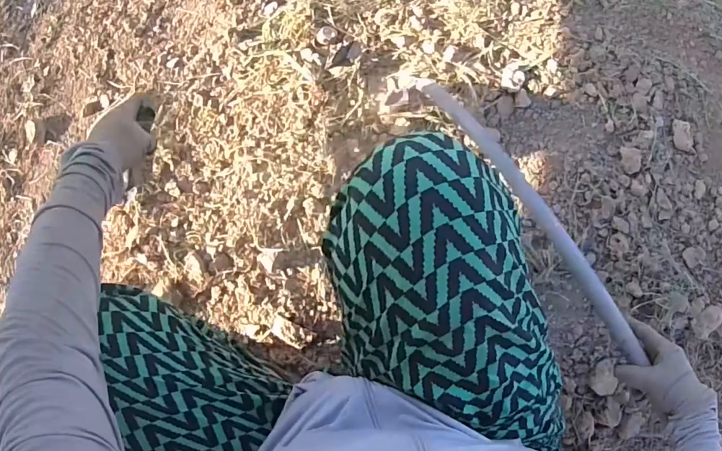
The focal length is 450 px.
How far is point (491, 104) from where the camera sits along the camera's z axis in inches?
27.51

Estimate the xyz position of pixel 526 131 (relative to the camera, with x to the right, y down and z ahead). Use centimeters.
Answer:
(28.1, -16.3, 71.2)

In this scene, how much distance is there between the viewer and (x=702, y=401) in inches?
13.85

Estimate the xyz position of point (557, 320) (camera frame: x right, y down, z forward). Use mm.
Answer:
(332, 165, 697)

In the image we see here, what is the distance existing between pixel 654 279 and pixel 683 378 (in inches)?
12.14

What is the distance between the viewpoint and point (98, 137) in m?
0.416

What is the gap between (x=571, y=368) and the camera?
66.9cm

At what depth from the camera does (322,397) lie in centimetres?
37.7

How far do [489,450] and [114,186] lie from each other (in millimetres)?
403

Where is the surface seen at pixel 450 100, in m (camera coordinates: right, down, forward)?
(0.135, -0.193, 0.657)

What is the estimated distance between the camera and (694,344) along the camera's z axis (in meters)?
0.638

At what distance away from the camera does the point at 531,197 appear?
1.819 feet

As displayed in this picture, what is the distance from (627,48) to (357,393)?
2.547ft

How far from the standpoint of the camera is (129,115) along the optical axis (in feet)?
1.477

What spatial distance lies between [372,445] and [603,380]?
21.87 inches

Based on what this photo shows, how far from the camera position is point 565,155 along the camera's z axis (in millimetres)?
697
